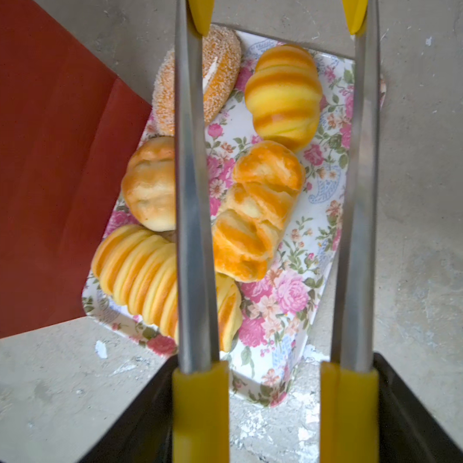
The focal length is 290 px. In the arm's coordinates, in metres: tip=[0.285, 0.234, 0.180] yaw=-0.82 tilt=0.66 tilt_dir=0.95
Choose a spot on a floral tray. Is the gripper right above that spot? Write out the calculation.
Floral tray: pixel (279, 305)
Going straight down, the gripper lands at: (302, 301)
Offset right in the picture ≈ -0.022 m
Offset up in the picture ≈ -0.003 m
Picture right, in the arm's axes = (cos(yaw), sin(yaw)) = (cos(-0.82), sin(-0.82)) = (0.682, -0.731)
Picture up, in the arm's axes = (-sin(yaw), cos(yaw)) = (0.731, 0.682)
Move = offset right × picture right + offset up × picture up = -0.022 × (0.682, -0.731) + (-0.003) × (0.731, 0.682) = (-0.017, 0.014) m
New position = tip + move = (0.285, 0.234) + (-0.017, 0.014) = (0.268, 0.248) m
Length of the move = √((-0.017)² + 0.014²) = 0.022 m
Lined up (within 0.02 m)? 0.022 ≥ 0.02, so no
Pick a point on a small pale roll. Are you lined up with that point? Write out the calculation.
Small pale roll: pixel (221, 44)
Going straight down, the gripper lands at: (302, 301)
Offset right in the picture ≈ -0.070 m
Offset up in the picture ≈ 0.216 m
Picture right, in the arm's axes = (cos(yaw), sin(yaw)) = (cos(-0.82), sin(-0.82)) = (0.682, -0.731)
Picture up, in the arm's axes = (-sin(yaw), cos(yaw)) = (0.731, 0.682)
Move = offset right × picture right + offset up × picture up = -0.070 × (0.682, -0.731) + 0.216 × (0.731, 0.682) = (0.110, 0.198) m
New position = tip + move = (0.285, 0.234) + (0.110, 0.198) = (0.395, 0.432) m
Length of the move = √(0.110² + 0.198²) = 0.227 m
Lined up (within 0.02 m)? 0.227 ≥ 0.02, so no
